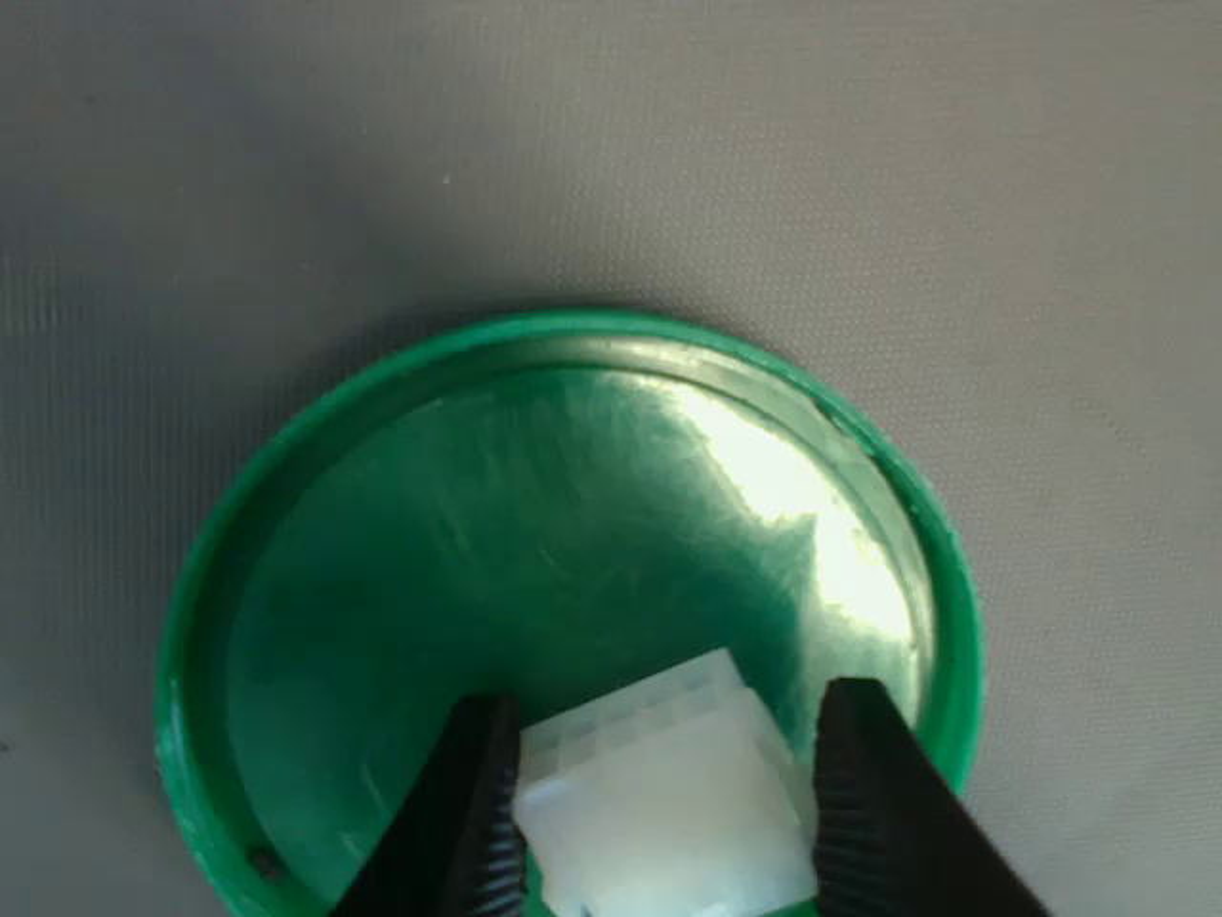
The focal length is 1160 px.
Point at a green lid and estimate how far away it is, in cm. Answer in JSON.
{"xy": [545, 507], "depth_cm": 12.1}
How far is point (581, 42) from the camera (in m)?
0.11
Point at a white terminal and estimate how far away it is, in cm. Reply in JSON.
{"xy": [663, 803], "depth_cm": 11.0}
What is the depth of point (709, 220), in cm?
11.6
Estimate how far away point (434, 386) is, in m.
0.12
